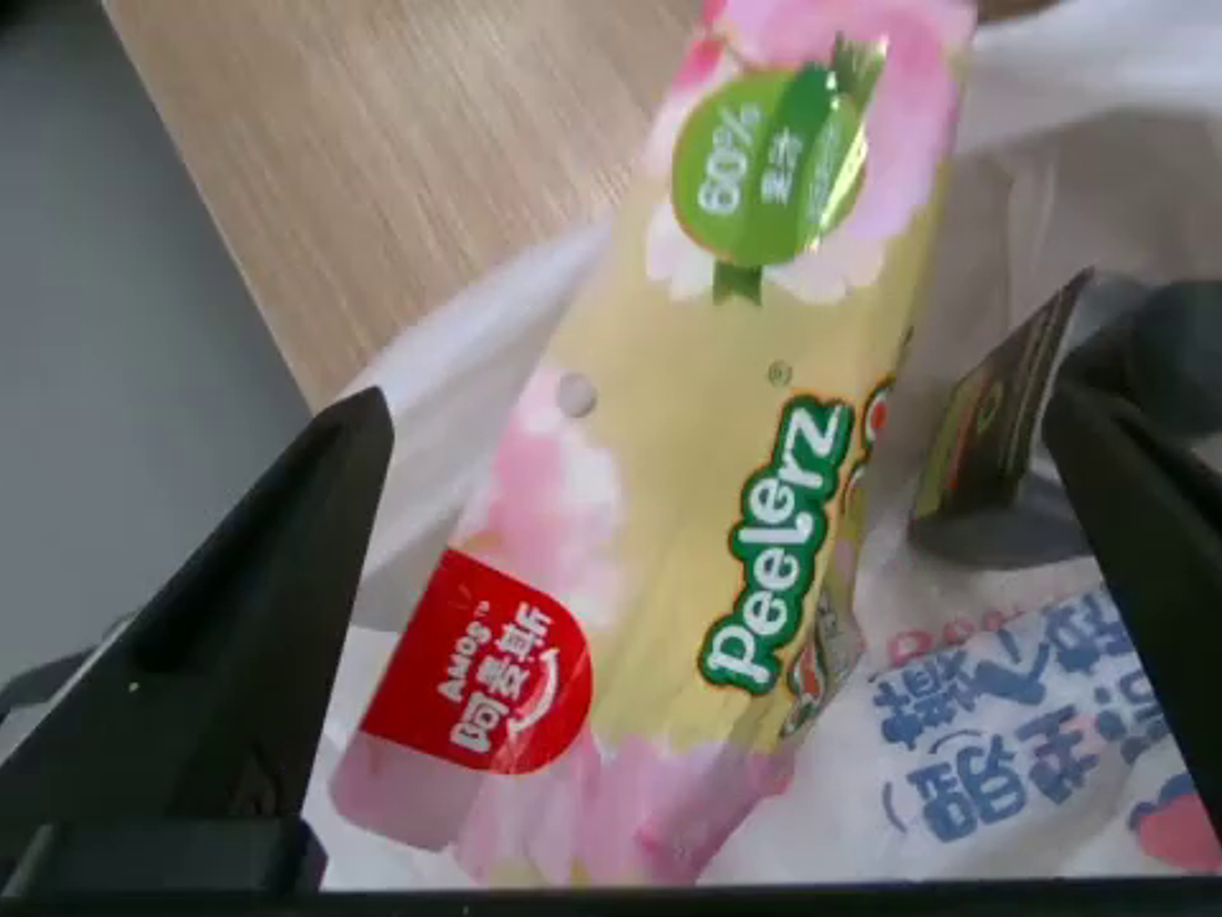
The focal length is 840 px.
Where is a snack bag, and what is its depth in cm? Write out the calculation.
Pixel: (632, 645)
Edge pixels: (542, 356), (859, 509)
Size in pixels = √((859 − 542)² + (509 − 356)²) = 352 px
Real size ≈ 5.5 cm
Depth = focal length × real size ÷ size in pixels = 840 × 5.5 ÷ 352 = 13.1 cm
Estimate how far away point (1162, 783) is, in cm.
22.6
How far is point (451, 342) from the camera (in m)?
0.18
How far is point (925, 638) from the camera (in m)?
0.26
